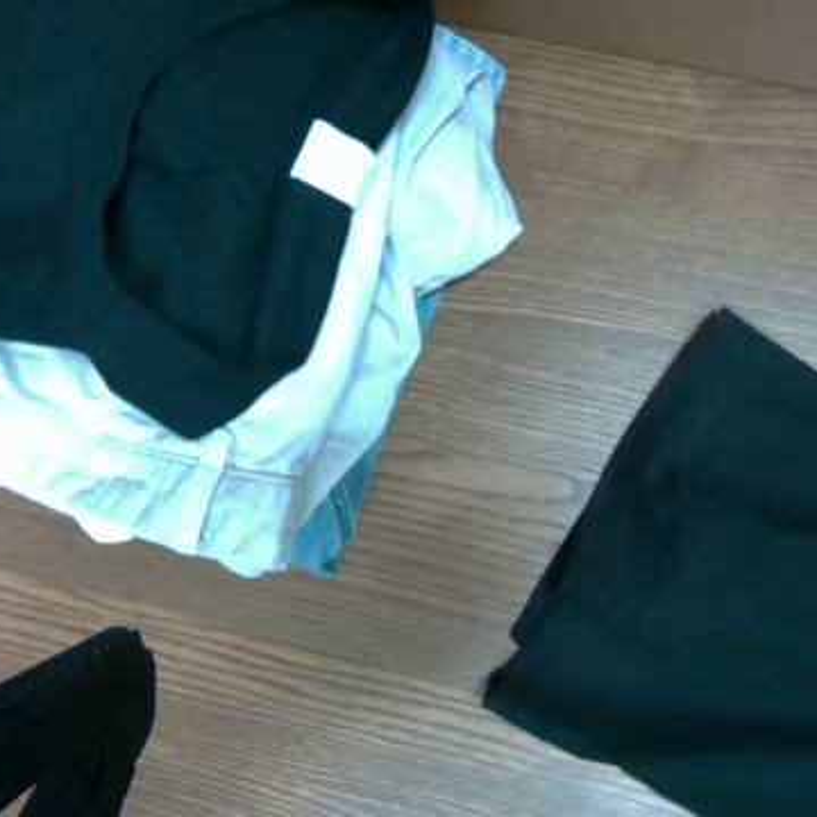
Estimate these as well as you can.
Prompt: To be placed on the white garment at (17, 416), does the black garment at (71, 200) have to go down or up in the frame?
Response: down

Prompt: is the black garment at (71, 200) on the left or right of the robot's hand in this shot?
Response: left

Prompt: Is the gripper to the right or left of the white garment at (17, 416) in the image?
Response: right

